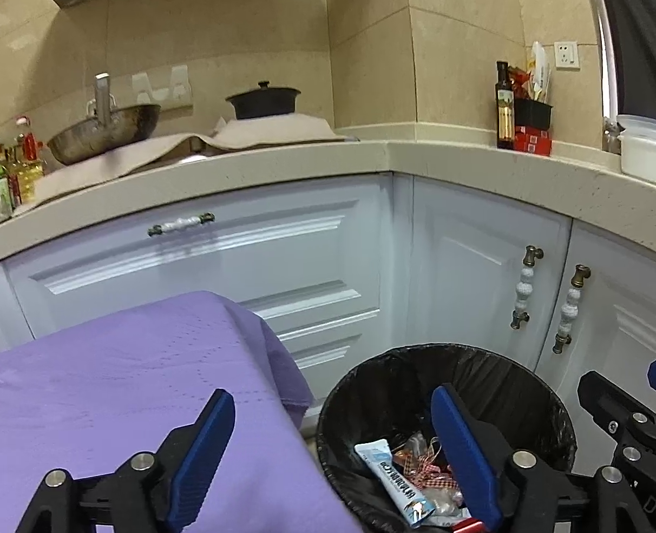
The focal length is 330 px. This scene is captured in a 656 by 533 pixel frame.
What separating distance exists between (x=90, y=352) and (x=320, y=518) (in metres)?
0.318

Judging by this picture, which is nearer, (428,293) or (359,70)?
(428,293)

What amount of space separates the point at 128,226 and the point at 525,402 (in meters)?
0.654

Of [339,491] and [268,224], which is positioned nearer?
[339,491]

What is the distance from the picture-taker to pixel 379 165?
2.050 feet

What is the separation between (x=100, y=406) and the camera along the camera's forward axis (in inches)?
8.88

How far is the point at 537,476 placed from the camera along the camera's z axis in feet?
0.183

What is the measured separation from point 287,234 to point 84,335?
39.8 cm

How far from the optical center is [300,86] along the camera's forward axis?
105.1 centimetres

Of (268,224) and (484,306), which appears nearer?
(484,306)

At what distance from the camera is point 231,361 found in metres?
0.290

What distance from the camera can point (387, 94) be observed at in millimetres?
792

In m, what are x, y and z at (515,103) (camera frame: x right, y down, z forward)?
(0.470, -0.437, 0.681)

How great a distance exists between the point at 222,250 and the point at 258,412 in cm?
40.8

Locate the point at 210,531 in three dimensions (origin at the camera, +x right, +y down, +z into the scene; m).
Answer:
(-0.068, 0.146, 0.134)

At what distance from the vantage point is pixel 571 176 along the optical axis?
276mm

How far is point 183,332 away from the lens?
1.112ft

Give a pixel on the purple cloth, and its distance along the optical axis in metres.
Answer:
(110, 406), 0.227 metres
